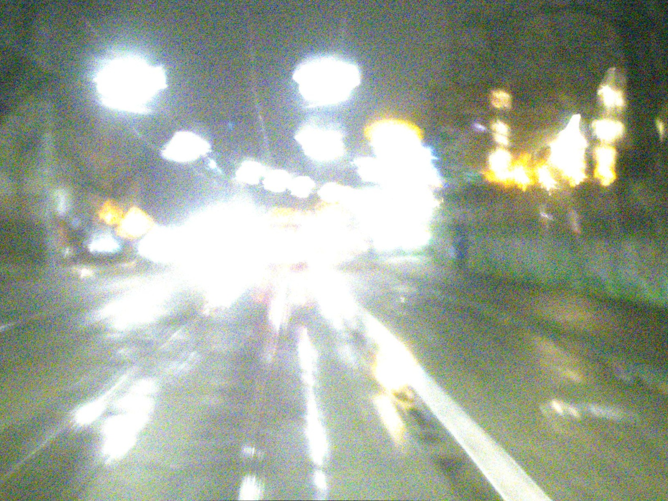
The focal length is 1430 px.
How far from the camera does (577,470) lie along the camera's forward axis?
919cm

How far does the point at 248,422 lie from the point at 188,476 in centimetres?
253

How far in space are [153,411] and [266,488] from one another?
12.2ft

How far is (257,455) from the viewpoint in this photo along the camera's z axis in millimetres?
9513

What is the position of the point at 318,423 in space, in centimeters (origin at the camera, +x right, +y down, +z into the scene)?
(-12, 134, 1114)

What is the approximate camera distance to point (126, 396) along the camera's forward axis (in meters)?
13.2

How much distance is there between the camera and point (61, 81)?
1676 inches

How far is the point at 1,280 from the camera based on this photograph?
42862 mm

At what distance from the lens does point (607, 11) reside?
5003 centimetres

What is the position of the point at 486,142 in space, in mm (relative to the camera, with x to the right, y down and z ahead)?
(6150, -4312, 57960)

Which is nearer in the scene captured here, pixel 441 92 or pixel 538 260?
pixel 538 260

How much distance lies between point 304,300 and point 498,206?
43.2 ft

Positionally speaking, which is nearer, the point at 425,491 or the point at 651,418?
the point at 425,491

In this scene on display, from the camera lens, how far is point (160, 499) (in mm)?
8022

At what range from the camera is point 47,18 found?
39.8 metres

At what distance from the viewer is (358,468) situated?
9137 millimetres

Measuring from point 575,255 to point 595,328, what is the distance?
14181 mm

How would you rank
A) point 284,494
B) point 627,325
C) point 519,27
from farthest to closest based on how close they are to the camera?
point 519,27 → point 627,325 → point 284,494

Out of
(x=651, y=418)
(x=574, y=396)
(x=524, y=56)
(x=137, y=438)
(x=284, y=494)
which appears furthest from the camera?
(x=524, y=56)

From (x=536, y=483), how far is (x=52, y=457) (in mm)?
3129

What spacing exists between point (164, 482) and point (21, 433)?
2432mm

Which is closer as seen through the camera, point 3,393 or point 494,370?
point 3,393

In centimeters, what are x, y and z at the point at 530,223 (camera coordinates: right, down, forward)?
(555, -75, 4062)
